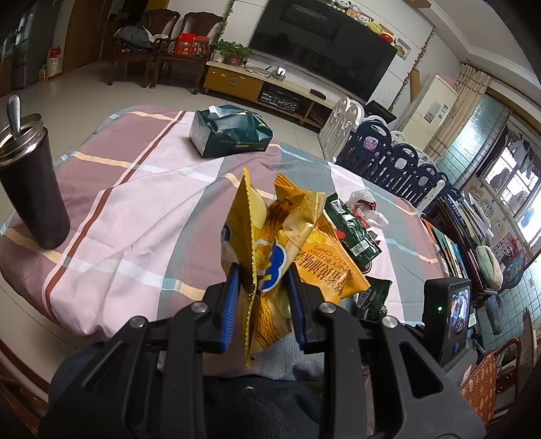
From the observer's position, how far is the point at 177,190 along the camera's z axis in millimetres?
298

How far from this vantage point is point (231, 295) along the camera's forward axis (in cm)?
8.6

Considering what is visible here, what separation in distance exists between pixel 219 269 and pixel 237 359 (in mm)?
110

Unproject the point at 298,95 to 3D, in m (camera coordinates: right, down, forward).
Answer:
(0.409, -1.360, 2.002)

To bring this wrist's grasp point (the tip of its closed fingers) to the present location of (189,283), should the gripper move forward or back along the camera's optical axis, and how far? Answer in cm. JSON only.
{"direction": "forward", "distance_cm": 8.5}

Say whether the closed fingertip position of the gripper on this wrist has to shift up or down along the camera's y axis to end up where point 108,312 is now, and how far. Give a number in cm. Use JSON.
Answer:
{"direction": "down", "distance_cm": 5.7}

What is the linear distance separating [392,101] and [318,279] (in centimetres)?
317.8

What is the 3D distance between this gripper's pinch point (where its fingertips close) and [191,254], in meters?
0.141

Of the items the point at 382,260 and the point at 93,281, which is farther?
the point at 382,260

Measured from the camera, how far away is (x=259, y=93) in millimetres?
1939

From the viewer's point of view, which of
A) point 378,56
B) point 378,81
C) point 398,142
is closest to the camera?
point 398,142

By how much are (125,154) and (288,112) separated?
217.0cm

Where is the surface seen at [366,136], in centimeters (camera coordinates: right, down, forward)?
(81.7, -63.5, 139.2)

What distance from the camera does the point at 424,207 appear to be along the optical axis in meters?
1.738

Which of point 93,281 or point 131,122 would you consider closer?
point 93,281

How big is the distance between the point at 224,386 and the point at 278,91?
94.06 inches

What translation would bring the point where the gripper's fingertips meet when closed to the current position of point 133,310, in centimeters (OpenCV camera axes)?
(-12.8, 5.9, 3.3)

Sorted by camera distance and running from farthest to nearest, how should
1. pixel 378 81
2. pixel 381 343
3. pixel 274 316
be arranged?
1. pixel 378 81
2. pixel 274 316
3. pixel 381 343

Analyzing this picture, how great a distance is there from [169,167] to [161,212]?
4.21 inches

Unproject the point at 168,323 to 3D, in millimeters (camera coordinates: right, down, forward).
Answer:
(-37, 42, 69)

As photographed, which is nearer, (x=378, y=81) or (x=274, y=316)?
(x=274, y=316)

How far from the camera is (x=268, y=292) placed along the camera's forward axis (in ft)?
0.328

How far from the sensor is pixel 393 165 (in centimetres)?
151.9

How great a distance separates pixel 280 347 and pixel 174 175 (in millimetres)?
292

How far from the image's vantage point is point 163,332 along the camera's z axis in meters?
0.064

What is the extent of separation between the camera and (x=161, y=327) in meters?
0.066

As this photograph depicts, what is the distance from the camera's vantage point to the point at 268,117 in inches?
80.80
